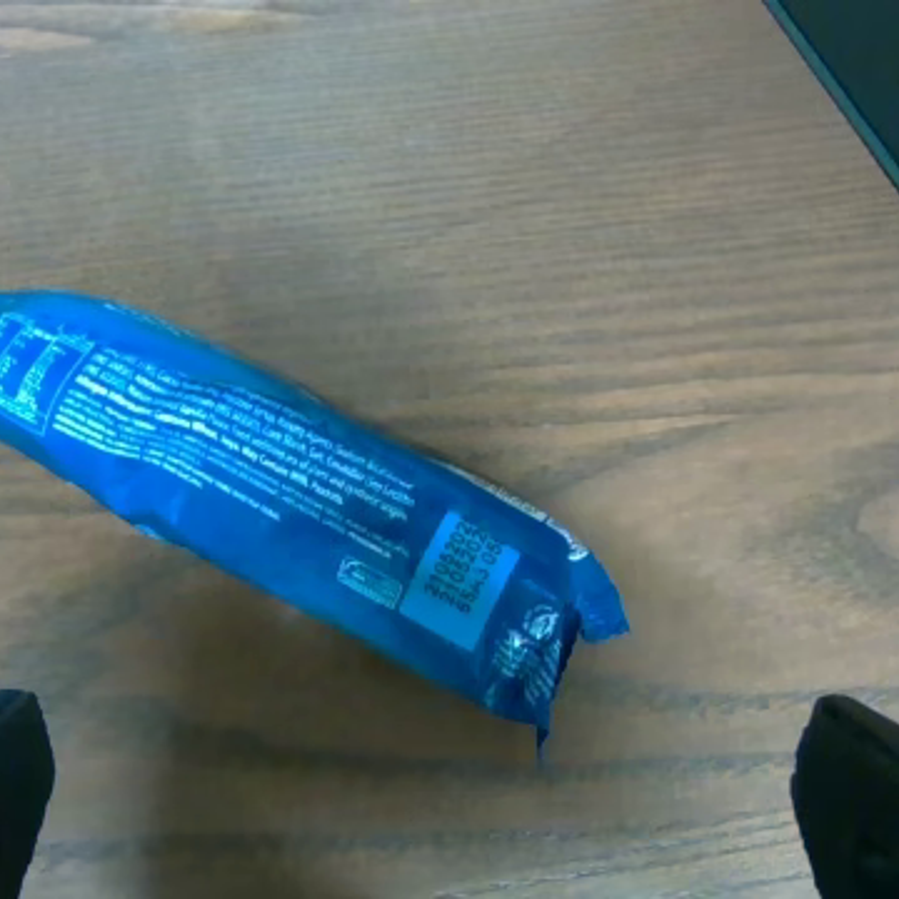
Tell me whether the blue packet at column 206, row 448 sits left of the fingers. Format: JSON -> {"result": true}
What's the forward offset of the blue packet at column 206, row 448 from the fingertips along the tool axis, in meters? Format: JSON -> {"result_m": 0.087}
